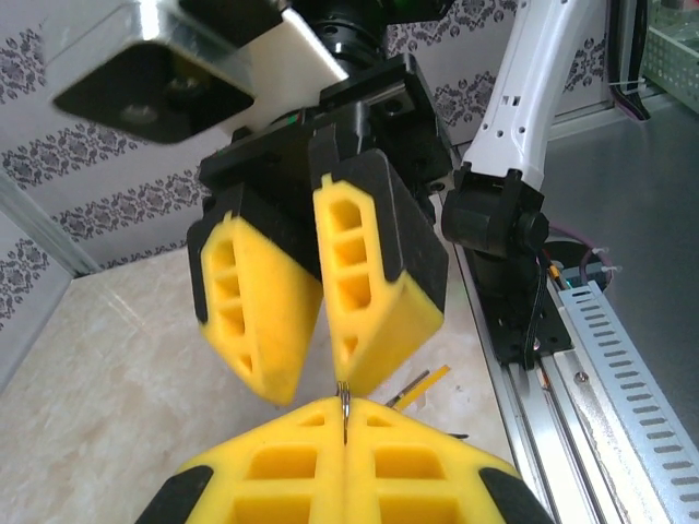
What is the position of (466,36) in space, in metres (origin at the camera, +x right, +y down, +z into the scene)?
(0.174, -0.319, 0.594)

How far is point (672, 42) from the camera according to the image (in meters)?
0.561

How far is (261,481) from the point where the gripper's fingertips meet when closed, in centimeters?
3.5

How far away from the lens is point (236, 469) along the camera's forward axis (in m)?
0.065

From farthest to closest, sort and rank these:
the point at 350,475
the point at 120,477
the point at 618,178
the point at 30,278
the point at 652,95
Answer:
the point at 30,278
the point at 652,95
the point at 618,178
the point at 120,477
the point at 350,475

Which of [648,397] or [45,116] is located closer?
[648,397]

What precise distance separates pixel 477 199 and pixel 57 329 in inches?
28.32

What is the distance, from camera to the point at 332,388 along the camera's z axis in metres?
0.464

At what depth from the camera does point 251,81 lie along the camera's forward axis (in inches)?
4.71

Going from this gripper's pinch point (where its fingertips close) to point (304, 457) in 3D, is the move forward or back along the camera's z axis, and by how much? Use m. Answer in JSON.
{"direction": "back", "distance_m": 0.021}

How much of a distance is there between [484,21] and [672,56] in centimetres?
25.3

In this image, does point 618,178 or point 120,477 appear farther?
point 618,178

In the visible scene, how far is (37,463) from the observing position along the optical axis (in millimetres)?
528

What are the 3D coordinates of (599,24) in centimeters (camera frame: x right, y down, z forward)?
(35.2, -33.0, 58.1)

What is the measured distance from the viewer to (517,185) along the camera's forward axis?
0.360 metres

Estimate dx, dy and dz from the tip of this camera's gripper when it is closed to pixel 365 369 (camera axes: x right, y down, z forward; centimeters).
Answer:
(0.6, -0.5, 2.9)

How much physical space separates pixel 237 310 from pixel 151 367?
0.508 meters

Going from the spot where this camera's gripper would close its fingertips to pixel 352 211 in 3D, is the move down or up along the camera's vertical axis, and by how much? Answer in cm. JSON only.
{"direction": "up", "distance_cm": 5.1}

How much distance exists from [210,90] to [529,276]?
1.275 ft

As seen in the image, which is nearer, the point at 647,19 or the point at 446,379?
the point at 446,379

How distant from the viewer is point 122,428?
1.714ft

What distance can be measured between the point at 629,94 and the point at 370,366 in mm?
692

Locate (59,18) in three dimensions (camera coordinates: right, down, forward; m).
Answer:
(-0.070, -0.061, 0.105)

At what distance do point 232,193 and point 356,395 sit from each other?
0.083 m

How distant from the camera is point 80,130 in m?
0.696

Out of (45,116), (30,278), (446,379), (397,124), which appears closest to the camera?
(397,124)

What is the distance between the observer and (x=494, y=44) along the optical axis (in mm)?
600
